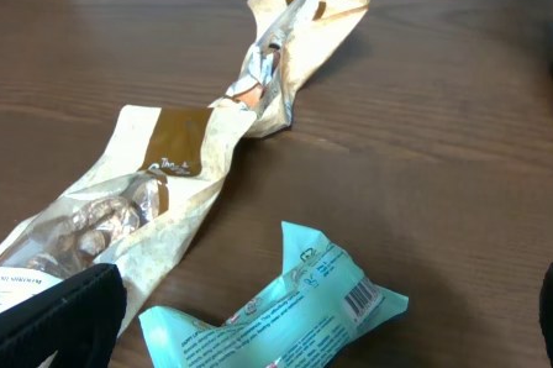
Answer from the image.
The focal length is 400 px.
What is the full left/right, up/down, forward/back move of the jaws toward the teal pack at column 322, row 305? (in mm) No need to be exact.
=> 6 millimeters right, 79 millimeters down and 67 millimeters forward to get there.
